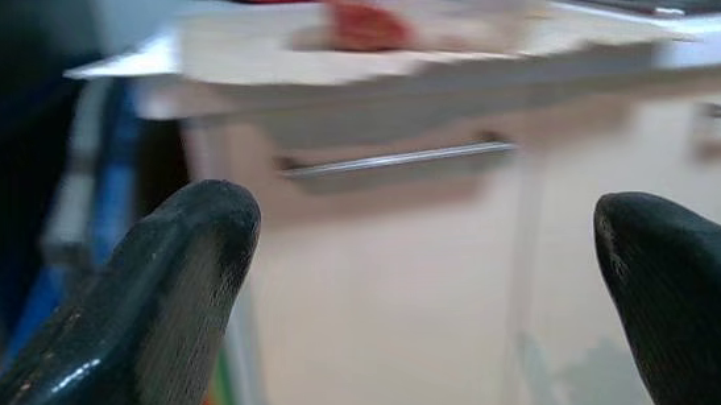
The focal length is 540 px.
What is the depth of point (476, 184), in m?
0.516
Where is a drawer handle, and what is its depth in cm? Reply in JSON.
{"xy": [492, 144], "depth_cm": 48.7}
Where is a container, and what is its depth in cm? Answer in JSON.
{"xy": [434, 5], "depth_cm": 40.0}
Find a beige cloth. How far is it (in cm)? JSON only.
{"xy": [273, 46], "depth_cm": 45.9}
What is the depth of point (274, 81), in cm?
37.3
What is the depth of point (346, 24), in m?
0.409
